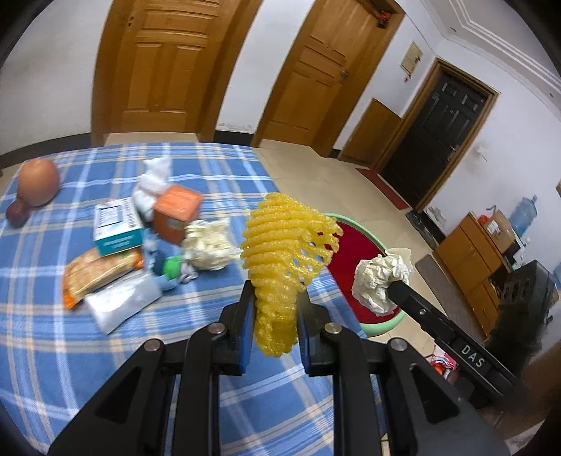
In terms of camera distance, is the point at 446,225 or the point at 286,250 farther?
the point at 446,225

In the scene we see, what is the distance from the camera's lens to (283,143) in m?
2.109

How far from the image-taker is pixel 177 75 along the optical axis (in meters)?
1.159

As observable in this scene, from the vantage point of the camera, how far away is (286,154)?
75.92 inches

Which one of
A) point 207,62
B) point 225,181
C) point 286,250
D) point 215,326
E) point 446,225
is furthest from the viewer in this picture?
point 446,225

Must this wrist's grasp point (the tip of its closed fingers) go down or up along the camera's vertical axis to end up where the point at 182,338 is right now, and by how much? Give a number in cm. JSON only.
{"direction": "down", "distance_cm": 6.1}

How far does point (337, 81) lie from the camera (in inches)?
69.62

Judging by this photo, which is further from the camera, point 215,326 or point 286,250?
point 286,250

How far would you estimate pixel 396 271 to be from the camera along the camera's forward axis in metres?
0.151

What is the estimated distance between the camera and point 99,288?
0.147 m

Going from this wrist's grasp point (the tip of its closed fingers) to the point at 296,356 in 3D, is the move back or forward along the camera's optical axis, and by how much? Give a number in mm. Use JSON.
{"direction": "forward", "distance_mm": 59}

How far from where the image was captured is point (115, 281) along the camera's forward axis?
0.540 feet

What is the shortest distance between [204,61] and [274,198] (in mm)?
1715

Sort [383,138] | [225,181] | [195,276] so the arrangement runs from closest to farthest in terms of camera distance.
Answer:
[195,276]
[225,181]
[383,138]

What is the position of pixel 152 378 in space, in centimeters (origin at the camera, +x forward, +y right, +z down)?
(4.5, -3.8, 4.4)

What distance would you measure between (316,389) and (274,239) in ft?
0.565

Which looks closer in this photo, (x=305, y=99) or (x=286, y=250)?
(x=286, y=250)

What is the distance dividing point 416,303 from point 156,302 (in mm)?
222

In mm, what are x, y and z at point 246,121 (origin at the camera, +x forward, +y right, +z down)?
(1561, -254, -885)

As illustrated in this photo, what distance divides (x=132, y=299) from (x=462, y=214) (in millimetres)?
2771

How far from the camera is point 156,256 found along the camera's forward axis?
0.186 metres

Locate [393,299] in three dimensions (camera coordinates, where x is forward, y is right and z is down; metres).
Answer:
(0.143, 0.089, 0.052)

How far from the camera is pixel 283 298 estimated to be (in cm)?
9.3

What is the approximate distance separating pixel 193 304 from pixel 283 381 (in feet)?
0.374

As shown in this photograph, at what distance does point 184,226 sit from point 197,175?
0.148m

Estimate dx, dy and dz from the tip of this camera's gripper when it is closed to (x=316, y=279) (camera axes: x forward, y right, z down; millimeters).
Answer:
(140, 50, 26)

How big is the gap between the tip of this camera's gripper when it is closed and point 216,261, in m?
0.092
